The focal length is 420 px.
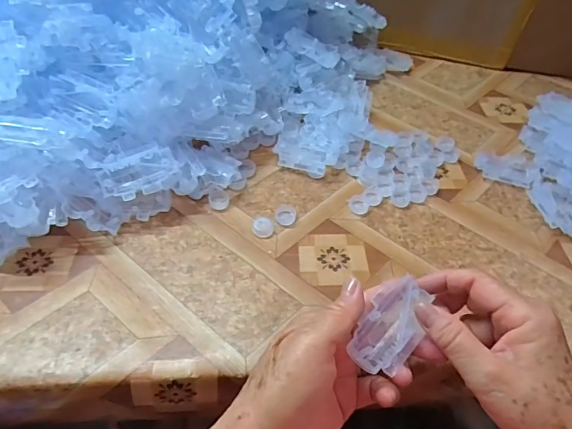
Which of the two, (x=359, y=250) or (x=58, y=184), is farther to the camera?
(x=359, y=250)

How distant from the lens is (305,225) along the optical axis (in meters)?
0.420

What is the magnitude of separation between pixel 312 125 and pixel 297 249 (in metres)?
0.165

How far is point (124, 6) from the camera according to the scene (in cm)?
42.5

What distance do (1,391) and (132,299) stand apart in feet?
0.347

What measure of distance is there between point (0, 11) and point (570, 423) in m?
0.530

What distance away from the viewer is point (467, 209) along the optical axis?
0.453 m

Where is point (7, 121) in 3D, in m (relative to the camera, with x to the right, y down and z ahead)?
(-0.227, -0.076, 0.346)

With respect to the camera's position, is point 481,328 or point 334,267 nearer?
point 481,328

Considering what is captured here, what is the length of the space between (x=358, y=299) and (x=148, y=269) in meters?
0.196

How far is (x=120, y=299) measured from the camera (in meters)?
0.353

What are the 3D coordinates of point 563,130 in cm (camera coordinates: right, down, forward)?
(33.5, -10.1, 51.3)

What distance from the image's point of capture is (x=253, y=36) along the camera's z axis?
0.466 meters

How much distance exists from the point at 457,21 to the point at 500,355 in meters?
0.528

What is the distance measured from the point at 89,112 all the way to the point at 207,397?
0.907ft

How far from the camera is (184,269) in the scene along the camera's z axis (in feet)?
1.235

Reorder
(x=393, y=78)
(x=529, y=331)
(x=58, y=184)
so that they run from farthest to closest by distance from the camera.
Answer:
(x=393, y=78), (x=58, y=184), (x=529, y=331)

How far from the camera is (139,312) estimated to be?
34.7 centimetres

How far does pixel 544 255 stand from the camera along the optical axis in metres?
0.419

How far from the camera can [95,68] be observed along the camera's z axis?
415 mm

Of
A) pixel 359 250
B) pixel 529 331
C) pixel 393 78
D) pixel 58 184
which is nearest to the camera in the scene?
pixel 529 331

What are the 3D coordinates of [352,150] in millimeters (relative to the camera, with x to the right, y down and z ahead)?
(78, -75, 498)

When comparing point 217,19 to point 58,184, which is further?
point 217,19
